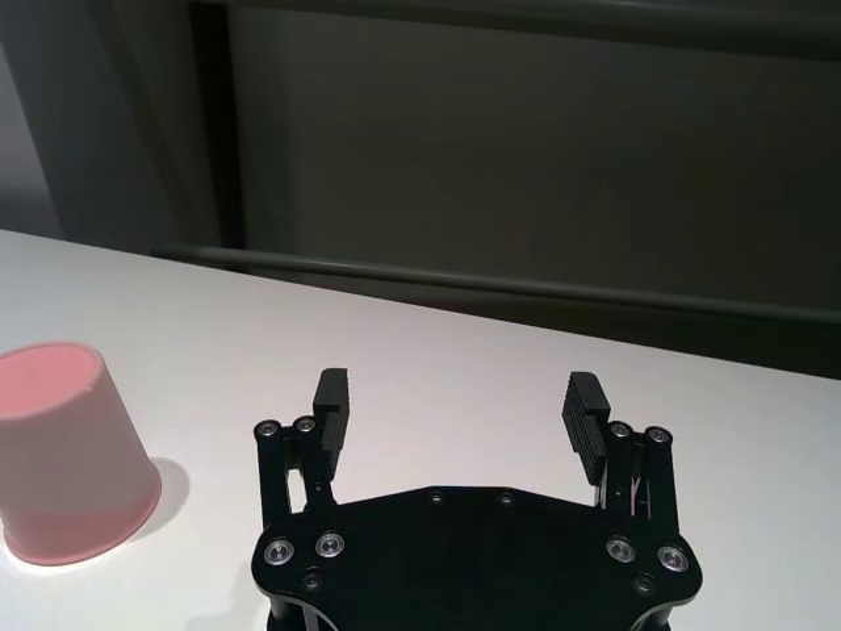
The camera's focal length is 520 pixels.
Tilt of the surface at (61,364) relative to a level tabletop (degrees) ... 2
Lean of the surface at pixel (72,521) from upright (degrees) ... 2
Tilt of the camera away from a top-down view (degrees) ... 58
